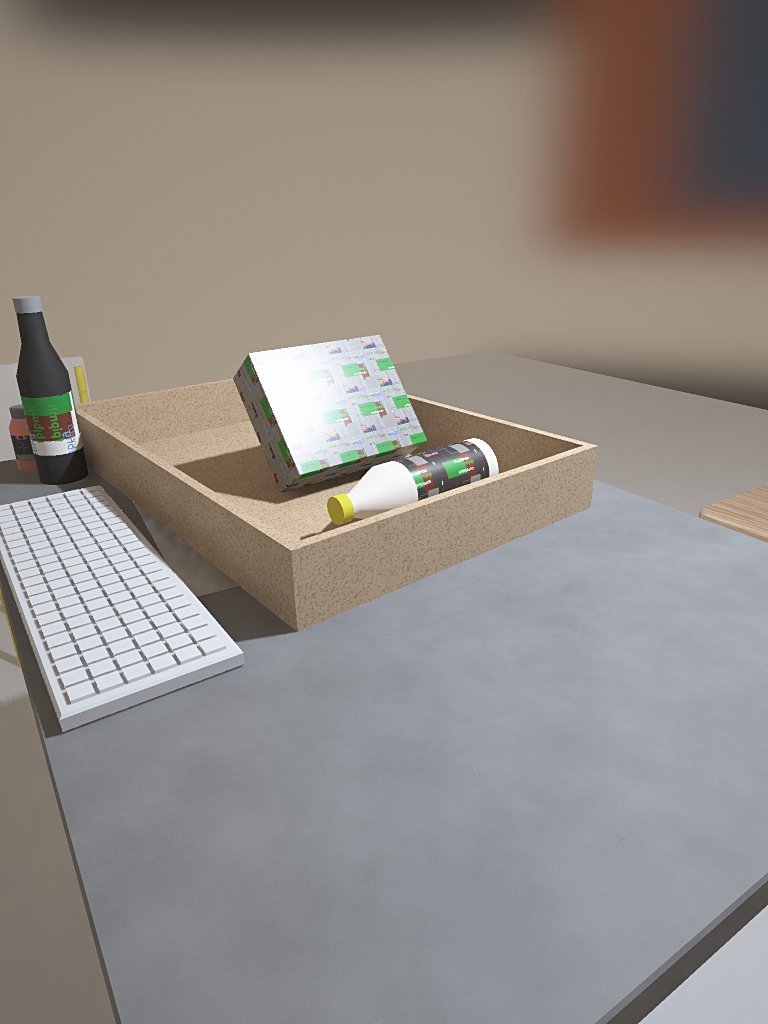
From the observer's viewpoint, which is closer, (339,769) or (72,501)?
(339,769)

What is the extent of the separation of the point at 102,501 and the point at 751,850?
0.70 metres

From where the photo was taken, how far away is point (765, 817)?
0.38 m

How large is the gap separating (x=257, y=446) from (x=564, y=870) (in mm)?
771

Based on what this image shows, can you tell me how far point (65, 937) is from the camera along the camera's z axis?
1312 millimetres

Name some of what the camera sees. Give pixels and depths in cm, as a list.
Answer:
- keyboard (104,607): 57.3 cm
- box (327,409): 84.1 cm

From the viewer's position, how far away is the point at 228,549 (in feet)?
2.08

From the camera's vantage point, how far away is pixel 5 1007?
1196mm

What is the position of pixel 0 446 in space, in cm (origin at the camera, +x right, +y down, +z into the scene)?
(-125.2, -21.4, 222.7)

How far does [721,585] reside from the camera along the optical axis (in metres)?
0.62

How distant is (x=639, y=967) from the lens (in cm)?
30.8

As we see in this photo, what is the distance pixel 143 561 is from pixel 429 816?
0.38m

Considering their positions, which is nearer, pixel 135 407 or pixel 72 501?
pixel 72 501

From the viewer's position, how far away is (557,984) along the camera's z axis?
0.991ft

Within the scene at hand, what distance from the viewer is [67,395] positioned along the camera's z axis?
2.831ft

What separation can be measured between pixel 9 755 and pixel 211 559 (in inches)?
57.86

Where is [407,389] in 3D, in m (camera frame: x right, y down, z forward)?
(0.187, -0.974, 5.425)
